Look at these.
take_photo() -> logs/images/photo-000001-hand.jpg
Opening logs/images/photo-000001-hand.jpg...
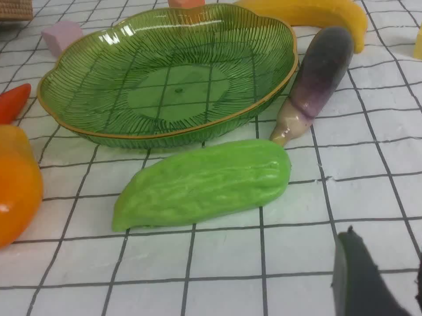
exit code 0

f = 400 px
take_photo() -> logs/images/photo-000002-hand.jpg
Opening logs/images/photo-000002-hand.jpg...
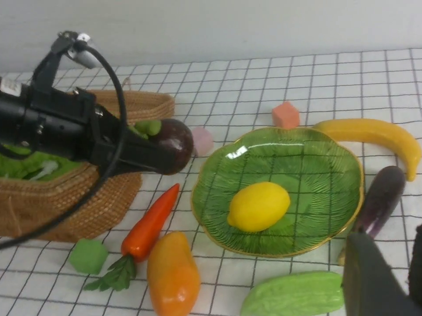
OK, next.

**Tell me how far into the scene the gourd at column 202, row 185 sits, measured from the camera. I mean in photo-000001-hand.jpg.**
About 25.8 centimetres.

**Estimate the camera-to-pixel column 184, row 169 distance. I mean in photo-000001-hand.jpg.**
About 26.2 centimetres.

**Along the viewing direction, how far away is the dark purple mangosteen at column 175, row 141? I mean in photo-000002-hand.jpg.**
About 44.8 centimetres.

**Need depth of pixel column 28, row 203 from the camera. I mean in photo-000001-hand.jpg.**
About 28.3 centimetres.

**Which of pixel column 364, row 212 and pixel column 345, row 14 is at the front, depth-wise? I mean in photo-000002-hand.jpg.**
Pixel column 364, row 212.

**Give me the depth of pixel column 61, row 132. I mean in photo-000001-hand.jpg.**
About 39.3 centimetres.

